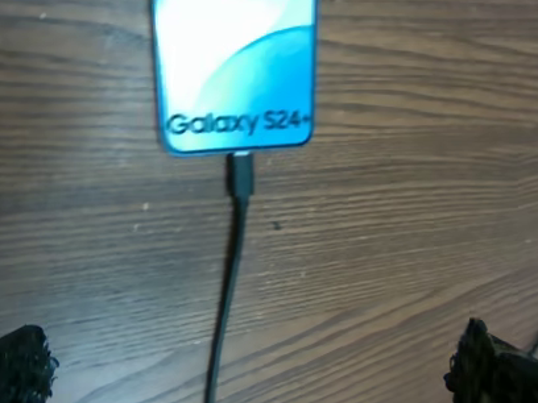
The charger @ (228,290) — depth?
roughly 22.3 cm

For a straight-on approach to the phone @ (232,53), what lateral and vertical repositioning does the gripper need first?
1.1 cm to the left, 4.7 cm up

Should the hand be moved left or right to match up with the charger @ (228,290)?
left

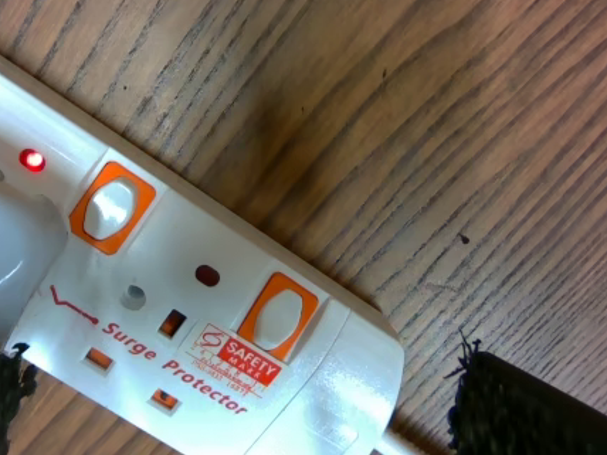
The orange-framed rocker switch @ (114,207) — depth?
roughly 12.2 cm

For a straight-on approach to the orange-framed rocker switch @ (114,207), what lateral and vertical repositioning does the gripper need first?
3.4 cm to the left, 2.1 cm up

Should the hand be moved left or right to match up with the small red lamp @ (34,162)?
left

